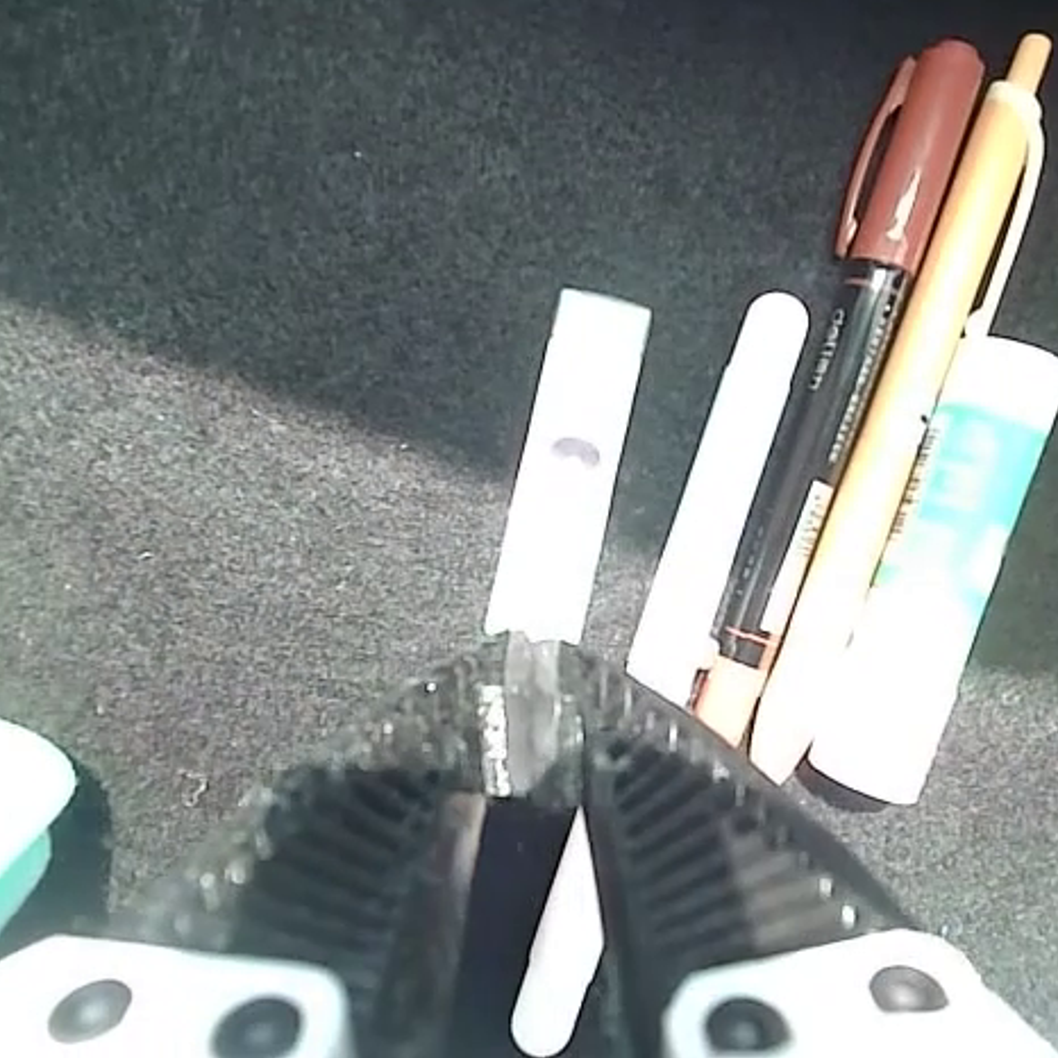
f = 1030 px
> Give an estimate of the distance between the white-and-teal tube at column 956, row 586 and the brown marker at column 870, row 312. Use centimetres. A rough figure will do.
5 cm
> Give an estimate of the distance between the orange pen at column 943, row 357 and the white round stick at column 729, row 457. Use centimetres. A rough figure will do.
4 cm
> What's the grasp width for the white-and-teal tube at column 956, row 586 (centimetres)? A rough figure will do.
2 cm
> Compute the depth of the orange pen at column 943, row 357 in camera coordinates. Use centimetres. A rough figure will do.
19 cm
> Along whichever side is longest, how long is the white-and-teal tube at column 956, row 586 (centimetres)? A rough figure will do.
9 cm
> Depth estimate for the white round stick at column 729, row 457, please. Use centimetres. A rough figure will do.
19 cm
